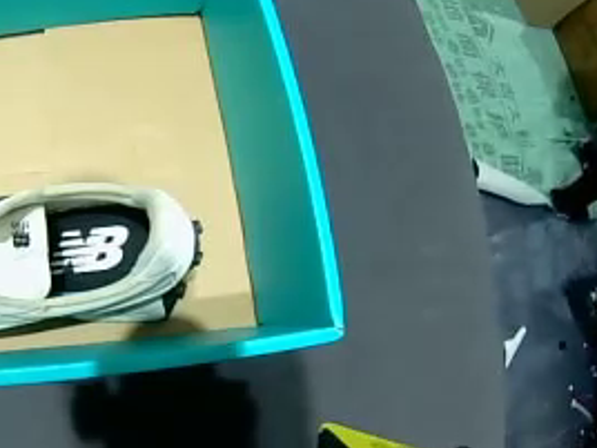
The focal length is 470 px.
> How far is the point at (x=455, y=420) from where the picture was taken? Tell me briefly.
Somewhere near 0.434 metres.
> Which of the point at (x=460, y=192) or the point at (x=76, y=170) is the shorter distance from the camera? Tell me briefly.
The point at (x=76, y=170) is closest.
> the point at (x=10, y=217) vs the point at (x=3, y=377), which is further away
Tell me briefly.
It would be the point at (x=10, y=217).
